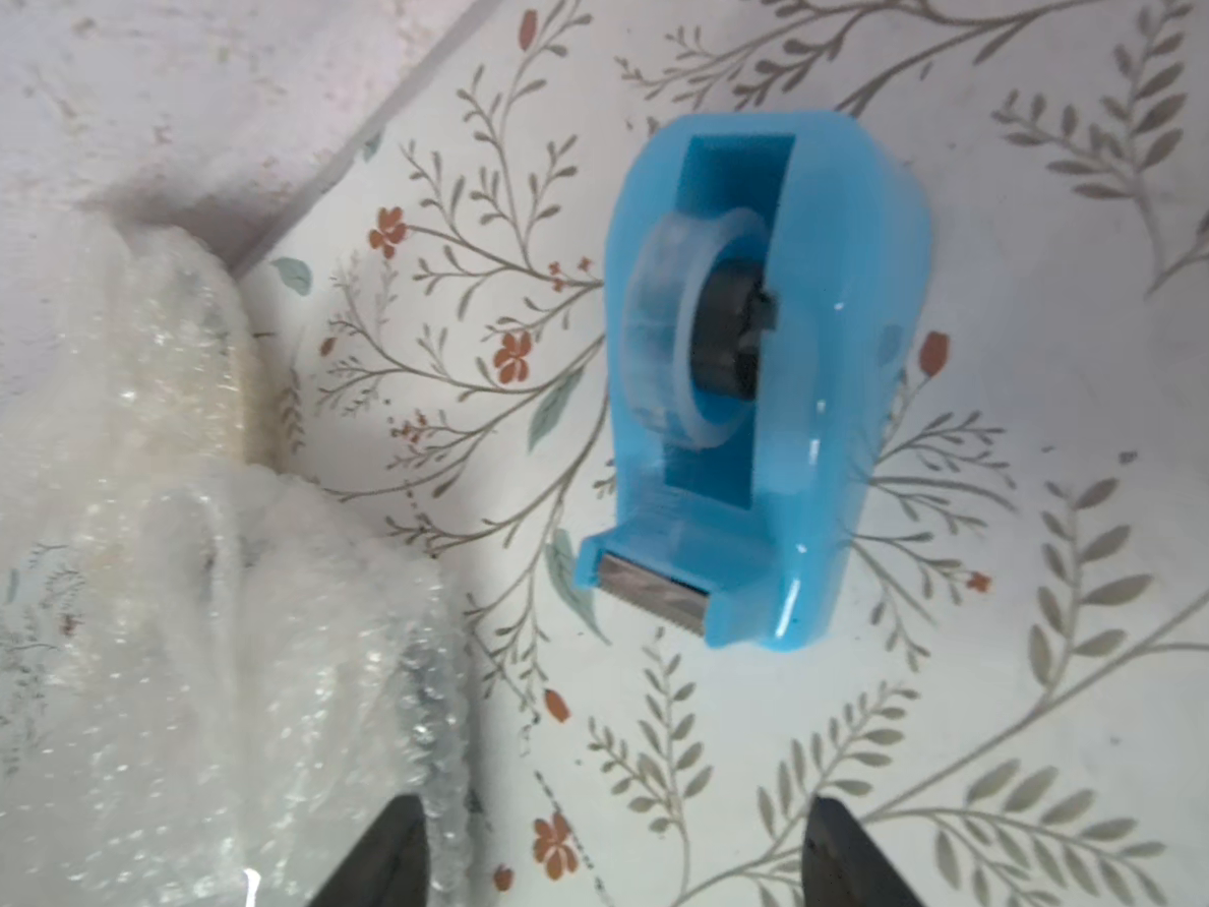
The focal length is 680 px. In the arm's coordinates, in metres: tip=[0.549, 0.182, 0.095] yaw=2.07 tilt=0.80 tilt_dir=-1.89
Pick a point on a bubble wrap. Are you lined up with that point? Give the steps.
Bubble wrap: pixel (252, 685)
Spot straight below the gripper: (806, 715)
Offset right in the image ~ -0.127 m
Offset up in the image ~ 0.000 m
Image right, in the arm's axes = (cos(yaw), sin(yaw)) = (cos(2.07), sin(2.07)) = (-0.479, 0.878)
Image up, in the arm's axes = (-sin(yaw), cos(yaw)) = (-0.878, -0.479)
Move = offset right * image right + offset up * image up = -0.127 * (-0.479, 0.878) + 0.000 * (-0.878, -0.479) = (0.061, -0.112) m
Target = tip + move = (0.549, 0.182) + (0.061, -0.112) = (0.610, 0.070) m
Length of the move = sqrt(0.061**2 + (-0.112)**2) = 0.128 m
Lined up (within 0.02 m)? 0.128 >= 0.02, so no
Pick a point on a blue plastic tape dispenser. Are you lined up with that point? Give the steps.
Blue plastic tape dispenser: pixel (768, 232)
Spot straight below the gripper: (806, 715)
Offset right in the image ~ 0.007 m (measured parallel to the ground, though from here the point appears left of the landing spot)
Offset up in the image ~ 0.093 m
Image right, in the arm's axes = (cos(yaw), sin(yaw)) = (cos(2.07), sin(2.07)) = (-0.479, 0.878)
Image up, in the arm's axes = (-sin(yaw), cos(yaw)) = (-0.878, -0.479)
Move = offset right * image right + offset up * image up = 0.007 * (-0.479, 0.878) + 0.093 * (-0.878, -0.479) = (-0.085, -0.038) m
Target = tip + move = (0.549, 0.182) + (-0.085, -0.038) = (0.464, 0.144) m
Length of the move = sqrt((-0.085)**2 + (-0.038)**2) = 0.093 m
Lined up (within 0.02 m)? 0.093 >= 0.02, so no
